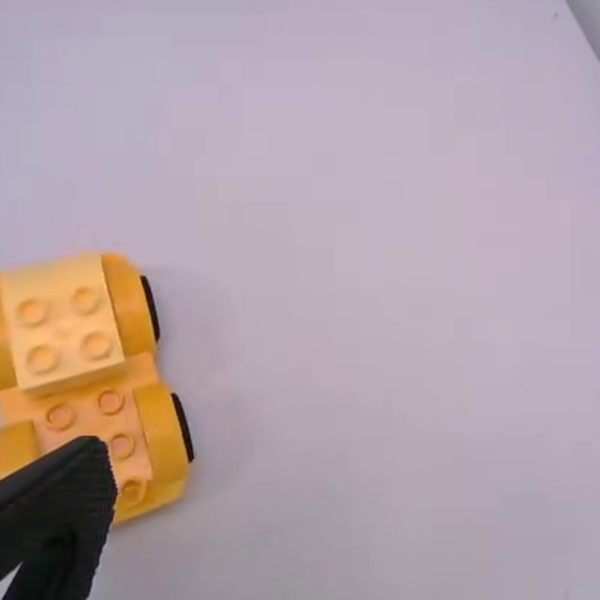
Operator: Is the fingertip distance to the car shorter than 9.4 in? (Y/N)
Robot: Y
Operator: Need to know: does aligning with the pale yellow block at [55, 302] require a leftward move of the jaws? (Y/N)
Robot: Y
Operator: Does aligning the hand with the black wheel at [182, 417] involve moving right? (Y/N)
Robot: N
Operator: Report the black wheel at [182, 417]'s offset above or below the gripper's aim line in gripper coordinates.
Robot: down: 3.0 in
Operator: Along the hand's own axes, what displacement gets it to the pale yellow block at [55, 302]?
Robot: left: 4.4 in, then down: 1.0 in, then forward: 3.7 in
